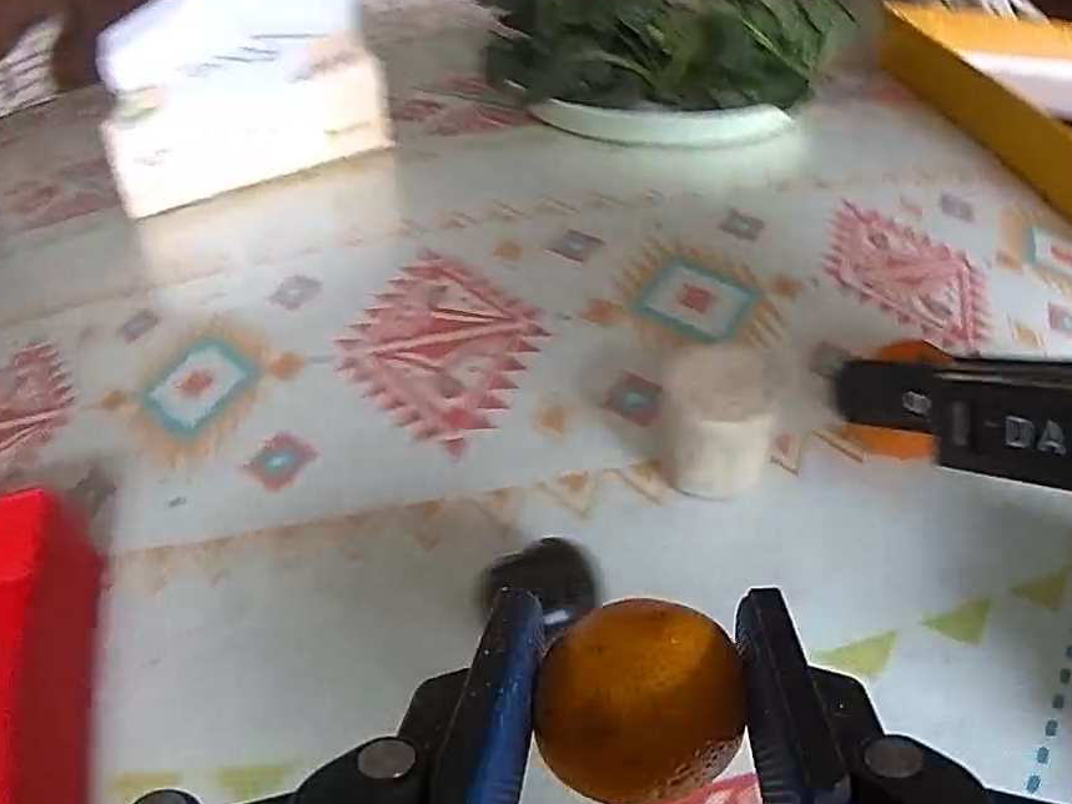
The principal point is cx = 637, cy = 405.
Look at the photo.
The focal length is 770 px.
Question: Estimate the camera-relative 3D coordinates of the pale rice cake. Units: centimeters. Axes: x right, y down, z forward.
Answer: (2.1, 0.2, 19.7)

